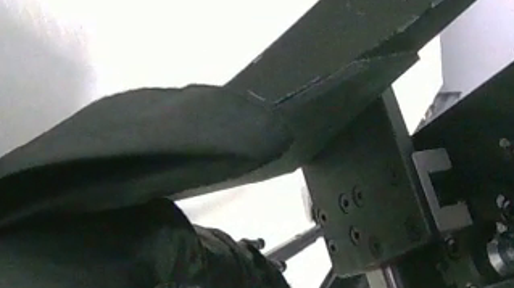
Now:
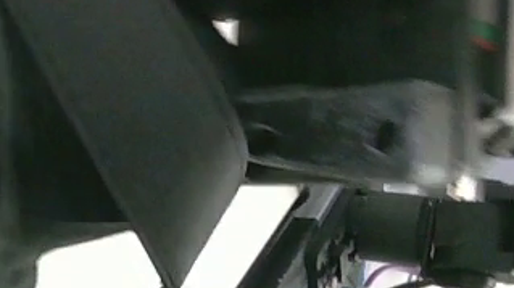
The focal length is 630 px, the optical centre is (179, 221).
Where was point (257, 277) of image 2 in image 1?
out of view
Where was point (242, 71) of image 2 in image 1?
out of view
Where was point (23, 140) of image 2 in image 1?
moved
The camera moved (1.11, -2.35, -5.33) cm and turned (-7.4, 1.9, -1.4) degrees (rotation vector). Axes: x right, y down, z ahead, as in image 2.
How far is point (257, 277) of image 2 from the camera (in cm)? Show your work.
Same point in image 1: out of view, so can't triangulate
Estimated depth ≈ 42.6 cm
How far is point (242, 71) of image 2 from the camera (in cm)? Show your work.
Same point in image 1: out of view, so can't triangulate
Estimated depth ≈ 17.3 cm
